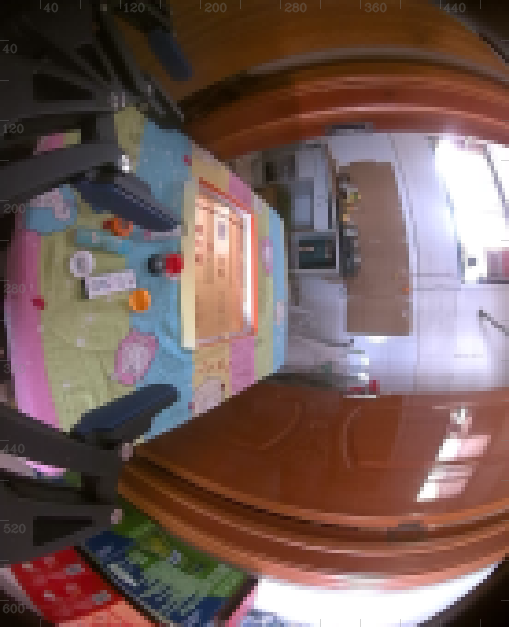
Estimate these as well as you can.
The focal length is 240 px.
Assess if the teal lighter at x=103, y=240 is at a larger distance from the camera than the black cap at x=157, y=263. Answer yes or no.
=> No
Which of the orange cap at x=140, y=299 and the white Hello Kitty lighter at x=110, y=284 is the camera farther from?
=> The orange cap
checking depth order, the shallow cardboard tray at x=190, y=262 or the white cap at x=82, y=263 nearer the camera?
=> The white cap
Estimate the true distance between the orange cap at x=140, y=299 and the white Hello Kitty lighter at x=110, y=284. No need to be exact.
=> 2 in
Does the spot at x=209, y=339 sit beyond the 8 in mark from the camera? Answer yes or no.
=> Yes
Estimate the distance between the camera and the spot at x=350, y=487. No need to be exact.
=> 18 in
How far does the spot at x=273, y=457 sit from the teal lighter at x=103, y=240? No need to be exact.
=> 28 in
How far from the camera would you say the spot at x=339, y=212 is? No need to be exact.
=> 67 in
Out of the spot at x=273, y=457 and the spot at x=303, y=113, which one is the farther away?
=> The spot at x=273, y=457
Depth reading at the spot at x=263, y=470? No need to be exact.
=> 23 in
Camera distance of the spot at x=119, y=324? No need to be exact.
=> 11 in
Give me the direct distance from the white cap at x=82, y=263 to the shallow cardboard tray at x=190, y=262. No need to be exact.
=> 7 in
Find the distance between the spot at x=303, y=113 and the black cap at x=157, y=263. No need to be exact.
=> 15 in
